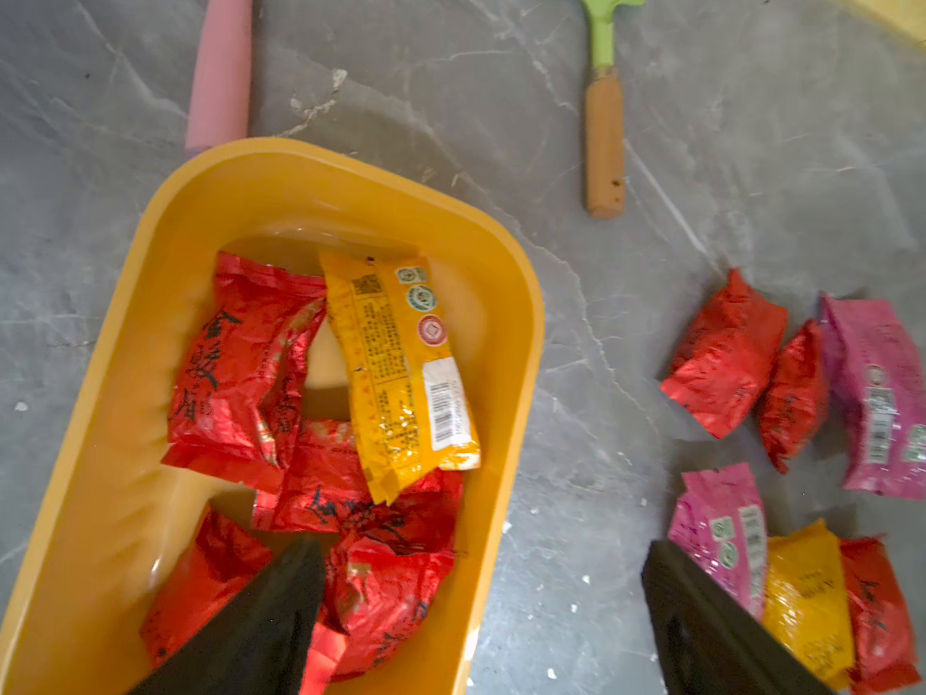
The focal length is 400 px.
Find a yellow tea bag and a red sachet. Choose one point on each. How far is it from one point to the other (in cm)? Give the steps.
Yellow tea bag: at (415, 434), depth ≈ 18.0 cm
Red sachet: at (726, 352), depth ≈ 25.4 cm
Offset in the image plane ≈ 18.9 cm
Depth offset = 25.4 - 18.0 = 7.4 cm
Straight-line distance = √(offset in the image plane² + depth offset²) = √(18.9² + 7.4²) = 20.3 cm
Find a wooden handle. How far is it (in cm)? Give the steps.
Pixel: (602, 98)
Edges: (603, 67), (605, 218)
Size in pixels = √((605 - 603)² + (218 - 67)²) = 151 px
Actual size ≈ 9.3 cm
Depth = focal length × actual size / size in pixels = 400 × 9.3 / 151 = 24.6 cm
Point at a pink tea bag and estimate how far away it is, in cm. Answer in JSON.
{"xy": [873, 363], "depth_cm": 28.4}
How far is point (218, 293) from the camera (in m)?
0.189
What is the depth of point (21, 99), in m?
0.193
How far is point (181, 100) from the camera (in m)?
0.210
